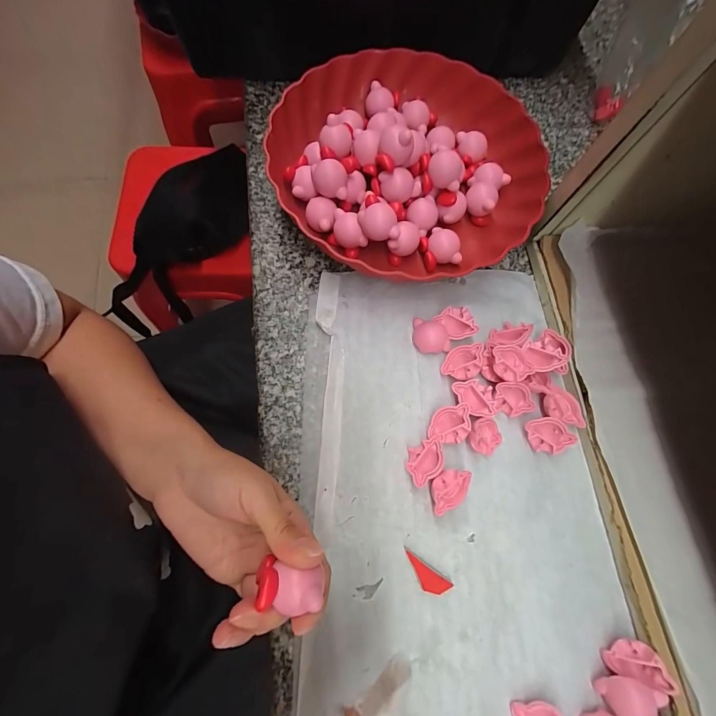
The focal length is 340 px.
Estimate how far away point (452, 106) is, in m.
0.29
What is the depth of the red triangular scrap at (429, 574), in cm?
23.9
